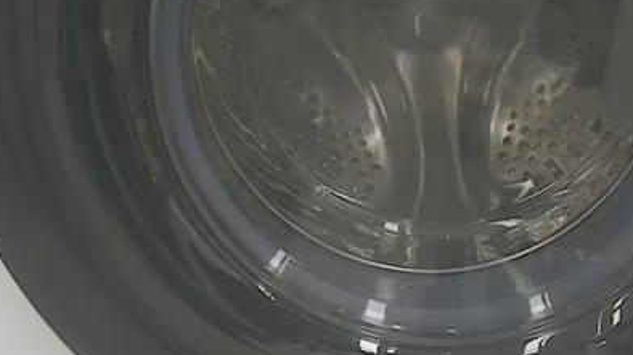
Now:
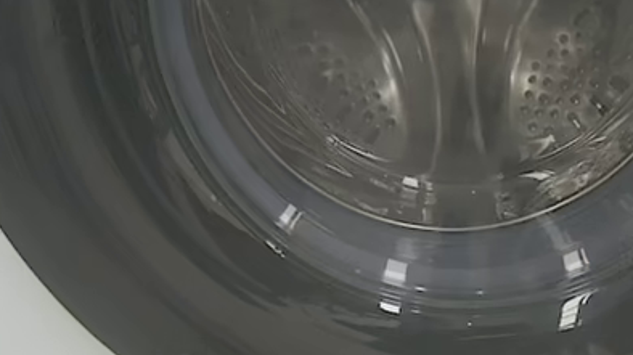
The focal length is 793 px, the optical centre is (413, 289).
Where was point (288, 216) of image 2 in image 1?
[277, 260]
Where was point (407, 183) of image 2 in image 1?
[388, 228]
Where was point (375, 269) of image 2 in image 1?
[356, 308]
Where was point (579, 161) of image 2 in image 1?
[553, 206]
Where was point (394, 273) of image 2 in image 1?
[374, 313]
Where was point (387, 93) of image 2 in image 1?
[373, 140]
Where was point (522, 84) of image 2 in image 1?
[502, 132]
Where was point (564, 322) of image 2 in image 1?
out of view
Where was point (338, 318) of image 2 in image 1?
out of view
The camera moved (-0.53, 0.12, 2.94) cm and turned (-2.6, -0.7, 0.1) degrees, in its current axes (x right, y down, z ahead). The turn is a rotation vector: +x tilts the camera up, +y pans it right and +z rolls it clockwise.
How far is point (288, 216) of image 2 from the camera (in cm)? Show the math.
Same point in image 1: (277, 260)
Lens distortion: small
Corrected for the turn = (277, 260) rotated by (2.6, 0.7, -0.1) degrees = (287, 224)
Parallax in y = 224 - 216 = 8 px, too small to triangulate
Depth ≈ 43.7 cm
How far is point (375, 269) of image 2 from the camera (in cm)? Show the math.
Same point in image 1: (356, 308)
Lens distortion: small
Corrected for the turn = (356, 308) rotated by (2.6, 0.7, -0.1) degrees = (366, 272)
Parallax in x = 366 - 375 = -9 px, too small to triangulate
Depth ≈ 45.1 cm
